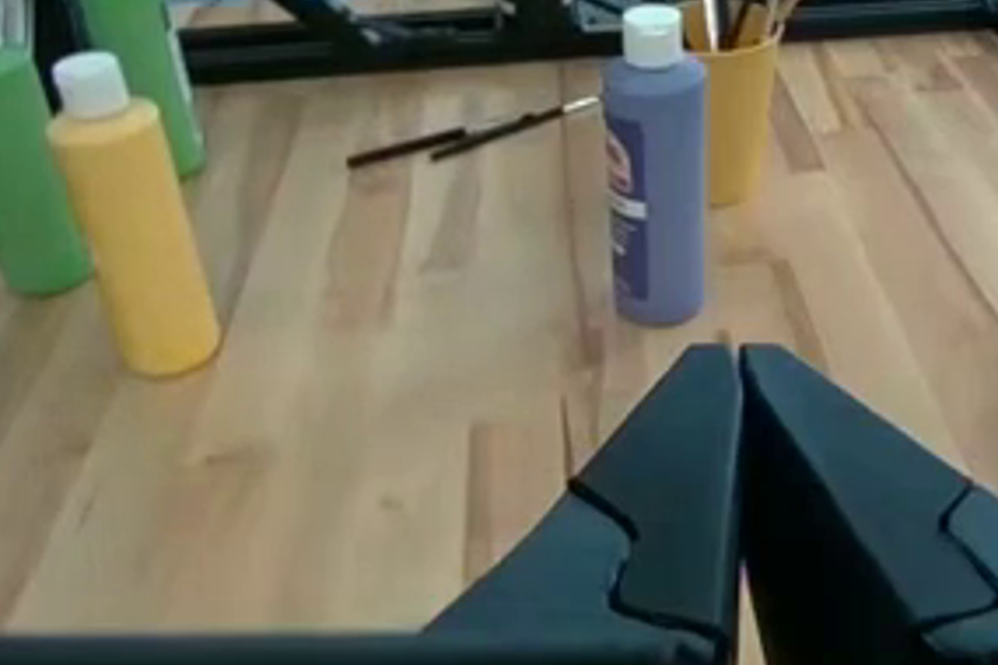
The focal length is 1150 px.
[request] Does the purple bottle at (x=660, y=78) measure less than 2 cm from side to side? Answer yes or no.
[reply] no
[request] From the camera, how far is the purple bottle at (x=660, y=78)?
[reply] ~52.9 cm
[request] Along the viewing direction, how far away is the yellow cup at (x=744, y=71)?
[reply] ~64.1 cm
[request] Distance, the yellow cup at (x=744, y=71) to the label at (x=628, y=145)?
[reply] ~12.6 cm
